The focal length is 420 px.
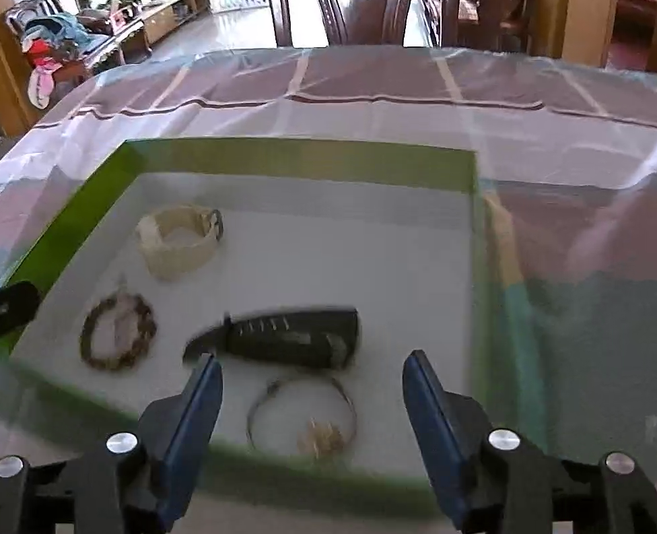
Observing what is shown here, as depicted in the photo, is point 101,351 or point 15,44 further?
point 15,44

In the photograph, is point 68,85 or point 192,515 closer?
point 192,515

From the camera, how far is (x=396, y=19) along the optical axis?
2.581ft

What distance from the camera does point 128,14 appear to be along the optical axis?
2.82 meters

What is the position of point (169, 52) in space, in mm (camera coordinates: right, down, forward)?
(-1417, -1914, 3161)

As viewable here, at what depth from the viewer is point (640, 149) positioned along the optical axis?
0.37 metres

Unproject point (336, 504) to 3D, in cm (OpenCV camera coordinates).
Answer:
(0.5, 11.9, 18.5)

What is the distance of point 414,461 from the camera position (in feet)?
0.64

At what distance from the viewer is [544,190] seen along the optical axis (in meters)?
0.33

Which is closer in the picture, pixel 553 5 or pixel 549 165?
pixel 549 165

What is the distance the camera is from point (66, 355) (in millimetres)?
249

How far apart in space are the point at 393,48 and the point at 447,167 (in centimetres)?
42.4

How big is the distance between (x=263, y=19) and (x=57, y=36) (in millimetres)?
2082

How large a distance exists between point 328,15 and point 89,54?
7.895 feet

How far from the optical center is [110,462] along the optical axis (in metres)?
0.07

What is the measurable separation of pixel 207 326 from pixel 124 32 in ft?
11.44

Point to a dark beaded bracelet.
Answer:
[117, 332]

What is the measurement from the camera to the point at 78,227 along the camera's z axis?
10.56 inches
